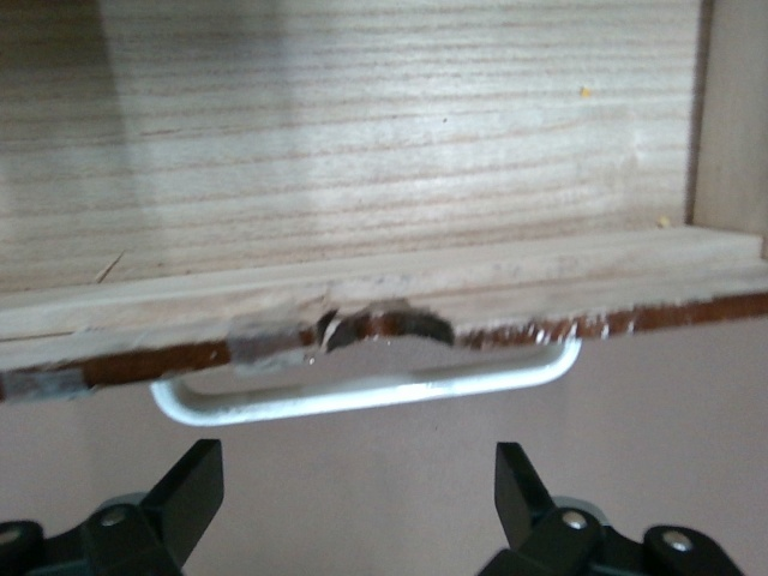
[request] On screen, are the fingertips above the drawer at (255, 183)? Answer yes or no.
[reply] No.
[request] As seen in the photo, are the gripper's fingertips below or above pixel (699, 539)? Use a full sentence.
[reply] In the photo, the gripper's fingertips are above pixel (699, 539).
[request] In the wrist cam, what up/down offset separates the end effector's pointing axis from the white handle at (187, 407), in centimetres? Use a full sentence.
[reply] According to the wrist camera, the white handle sits relative to the claw's center line at 1.9 cm up.
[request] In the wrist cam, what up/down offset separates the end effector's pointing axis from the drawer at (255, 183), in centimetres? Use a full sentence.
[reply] According to the wrist camera, the drawer sits relative to the claw's center line at 10.4 cm up.
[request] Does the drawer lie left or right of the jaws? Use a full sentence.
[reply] For alignment with the drawer, the direction of travel is left.
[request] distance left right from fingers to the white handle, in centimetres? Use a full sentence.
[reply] Relative to the jaws, the side-to-side position of the white handle is 6.4 cm left.
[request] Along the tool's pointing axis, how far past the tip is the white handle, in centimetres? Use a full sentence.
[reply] The forward offset of the white handle from the gripper's fingertips along the tool axis is 1.0 cm.
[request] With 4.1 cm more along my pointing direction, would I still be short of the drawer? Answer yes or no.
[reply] No.
